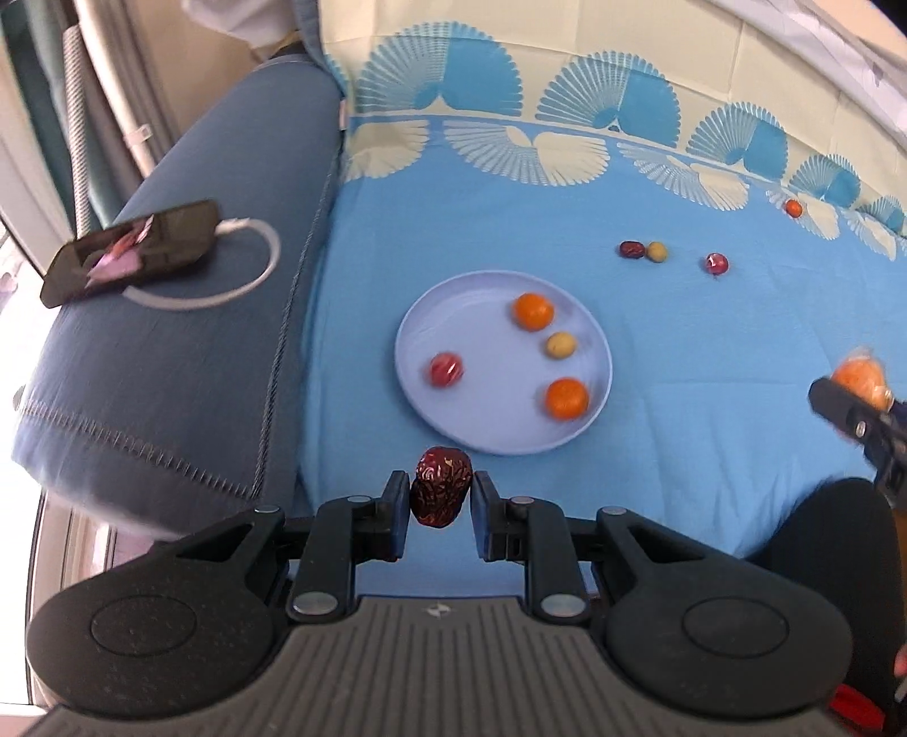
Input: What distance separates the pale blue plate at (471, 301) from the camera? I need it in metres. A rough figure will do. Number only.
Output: 0.43
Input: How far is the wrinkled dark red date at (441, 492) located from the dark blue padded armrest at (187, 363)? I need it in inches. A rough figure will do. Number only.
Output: 8
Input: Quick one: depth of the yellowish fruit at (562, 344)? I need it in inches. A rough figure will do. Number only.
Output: 15
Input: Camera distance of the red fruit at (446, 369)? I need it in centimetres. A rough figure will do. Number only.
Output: 37
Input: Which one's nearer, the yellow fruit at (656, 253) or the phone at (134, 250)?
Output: phone
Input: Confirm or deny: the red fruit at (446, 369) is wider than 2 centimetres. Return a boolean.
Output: True
